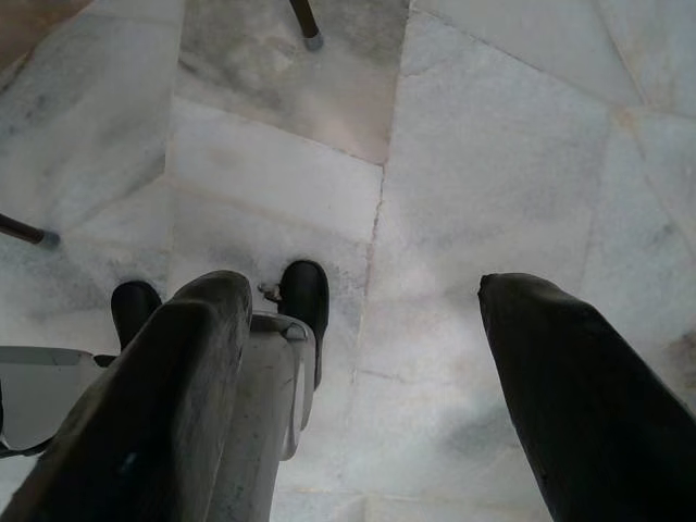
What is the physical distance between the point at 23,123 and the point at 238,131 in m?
0.30

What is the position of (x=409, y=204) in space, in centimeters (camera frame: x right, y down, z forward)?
(9.1, -7.6, 63.2)

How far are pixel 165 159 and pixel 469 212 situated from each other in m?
0.44

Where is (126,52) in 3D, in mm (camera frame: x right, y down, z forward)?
(-304, -285, 605)

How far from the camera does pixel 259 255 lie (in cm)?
62.7

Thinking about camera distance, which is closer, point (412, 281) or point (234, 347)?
point (234, 347)

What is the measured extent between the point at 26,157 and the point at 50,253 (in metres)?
0.14

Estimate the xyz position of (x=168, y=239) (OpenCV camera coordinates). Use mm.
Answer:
(-252, -26, 621)

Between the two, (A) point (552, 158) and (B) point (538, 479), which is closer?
(B) point (538, 479)

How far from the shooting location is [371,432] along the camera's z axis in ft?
2.13

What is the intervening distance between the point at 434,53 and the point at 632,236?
1.305 feet

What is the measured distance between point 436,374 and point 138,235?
47.4cm

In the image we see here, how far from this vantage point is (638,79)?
63.5 cm

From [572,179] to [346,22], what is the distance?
0.40m

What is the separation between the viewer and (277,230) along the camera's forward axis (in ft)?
2.05

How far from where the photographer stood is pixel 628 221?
648mm

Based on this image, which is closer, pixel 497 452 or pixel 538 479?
pixel 538 479

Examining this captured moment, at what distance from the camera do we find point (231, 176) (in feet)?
2.03

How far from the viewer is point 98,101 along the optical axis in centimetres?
60.8

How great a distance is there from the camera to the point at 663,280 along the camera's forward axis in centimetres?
65.6

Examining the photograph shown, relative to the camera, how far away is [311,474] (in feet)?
2.13
